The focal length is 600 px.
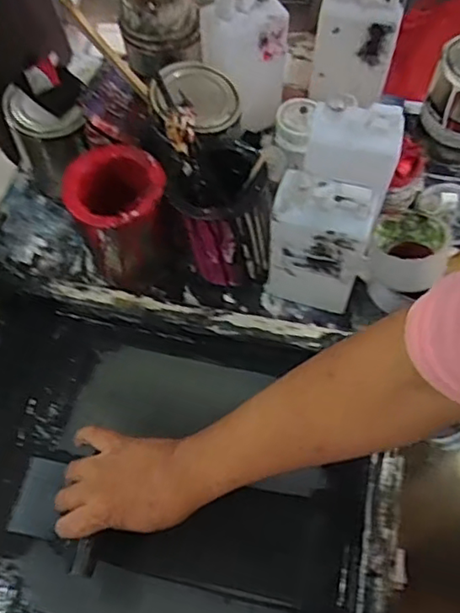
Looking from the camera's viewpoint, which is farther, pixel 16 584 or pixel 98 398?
pixel 98 398

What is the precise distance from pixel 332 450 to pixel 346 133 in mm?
316

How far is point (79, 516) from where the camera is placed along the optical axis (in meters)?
0.558

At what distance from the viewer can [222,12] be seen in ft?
2.246

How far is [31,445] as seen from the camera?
2.210 feet

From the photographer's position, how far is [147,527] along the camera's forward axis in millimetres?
549

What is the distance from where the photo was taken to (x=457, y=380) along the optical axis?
386 mm

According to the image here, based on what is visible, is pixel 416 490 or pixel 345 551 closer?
pixel 345 551

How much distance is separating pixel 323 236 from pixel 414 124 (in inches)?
17.37

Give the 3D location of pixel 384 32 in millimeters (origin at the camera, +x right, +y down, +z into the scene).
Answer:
(183, -325, 695)

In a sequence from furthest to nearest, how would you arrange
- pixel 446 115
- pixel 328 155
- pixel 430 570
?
1. pixel 430 570
2. pixel 446 115
3. pixel 328 155

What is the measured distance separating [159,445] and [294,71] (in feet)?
5.764

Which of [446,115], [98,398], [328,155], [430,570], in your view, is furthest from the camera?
[430,570]

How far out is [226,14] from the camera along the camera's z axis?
0.684 m

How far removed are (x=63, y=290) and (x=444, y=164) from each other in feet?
1.839

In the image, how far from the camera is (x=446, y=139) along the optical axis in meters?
0.814

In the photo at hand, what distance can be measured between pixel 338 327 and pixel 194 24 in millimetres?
412

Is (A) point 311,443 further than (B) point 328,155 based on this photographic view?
No

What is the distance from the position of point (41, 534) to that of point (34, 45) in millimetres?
886

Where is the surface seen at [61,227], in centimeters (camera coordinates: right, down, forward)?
(-22.7, -10.8, 79.8)

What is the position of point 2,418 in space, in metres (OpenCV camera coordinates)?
(-0.256, 0.123, 0.676)

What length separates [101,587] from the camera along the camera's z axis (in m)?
0.612

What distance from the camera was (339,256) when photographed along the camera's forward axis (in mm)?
596
